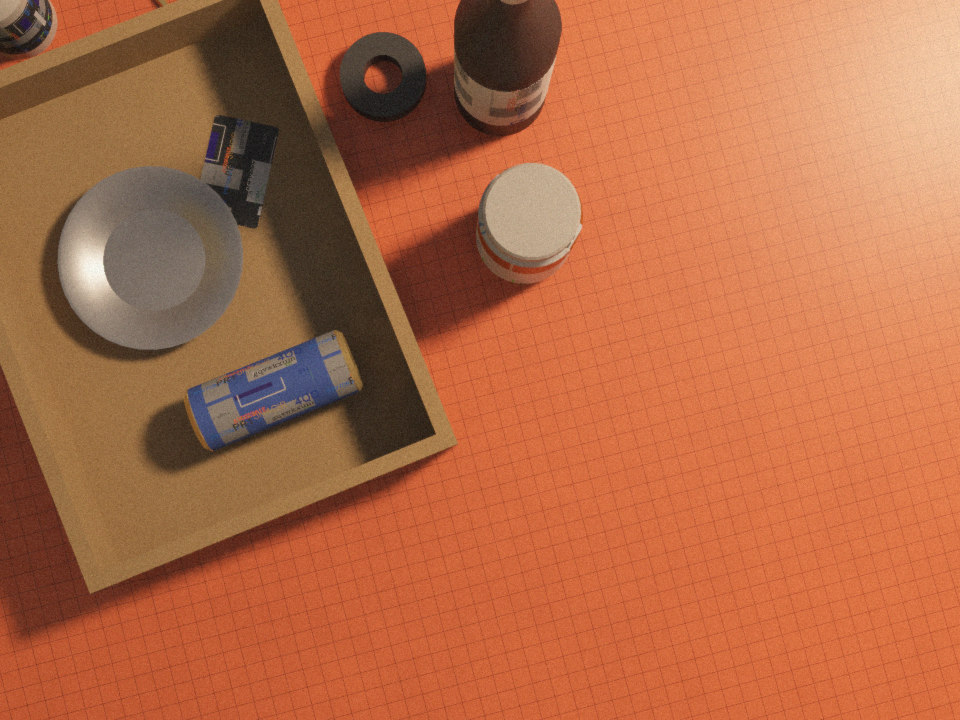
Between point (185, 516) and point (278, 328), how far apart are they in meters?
0.169

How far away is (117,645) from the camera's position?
119.4 centimetres

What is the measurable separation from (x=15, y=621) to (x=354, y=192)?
17.33 inches

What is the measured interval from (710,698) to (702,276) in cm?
34.2

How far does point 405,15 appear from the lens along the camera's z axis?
123.1cm

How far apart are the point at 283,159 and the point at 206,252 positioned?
0.099 metres

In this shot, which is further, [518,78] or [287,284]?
[287,284]

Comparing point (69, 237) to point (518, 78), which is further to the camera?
point (69, 237)

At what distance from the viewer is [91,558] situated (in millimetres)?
1124

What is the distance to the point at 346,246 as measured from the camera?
3.986 feet

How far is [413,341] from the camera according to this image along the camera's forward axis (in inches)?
44.83

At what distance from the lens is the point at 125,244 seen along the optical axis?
1.208 meters

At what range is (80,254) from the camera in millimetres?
1199

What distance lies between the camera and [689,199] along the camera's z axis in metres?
1.225

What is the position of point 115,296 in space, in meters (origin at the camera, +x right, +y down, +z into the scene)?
(-0.295, -0.051, 1.204)

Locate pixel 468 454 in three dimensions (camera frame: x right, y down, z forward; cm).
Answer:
(-0.9, 7.7, 120.9)

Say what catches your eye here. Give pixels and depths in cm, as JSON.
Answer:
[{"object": "jar", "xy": [528, 222], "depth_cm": 109.0}, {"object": "can", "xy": [272, 390], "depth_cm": 115.3}]

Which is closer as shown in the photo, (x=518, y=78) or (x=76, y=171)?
(x=518, y=78)
